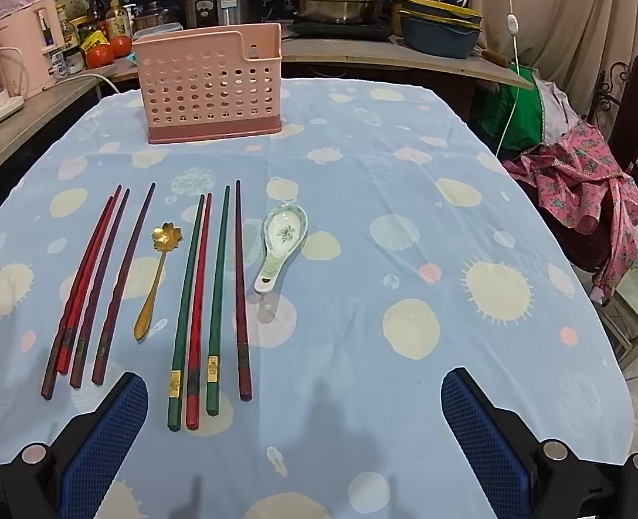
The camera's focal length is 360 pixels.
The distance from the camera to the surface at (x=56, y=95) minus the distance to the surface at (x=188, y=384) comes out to 0.353m.
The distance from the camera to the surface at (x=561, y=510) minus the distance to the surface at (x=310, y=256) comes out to -0.253m.
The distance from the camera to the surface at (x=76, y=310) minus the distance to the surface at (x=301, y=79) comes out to -0.393m.
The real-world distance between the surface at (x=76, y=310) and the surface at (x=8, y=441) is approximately 0.123m.
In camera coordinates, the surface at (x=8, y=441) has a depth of 0.159m.
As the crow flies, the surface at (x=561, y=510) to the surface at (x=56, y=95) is 0.885m.
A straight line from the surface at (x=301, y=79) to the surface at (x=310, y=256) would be 0.483m long.
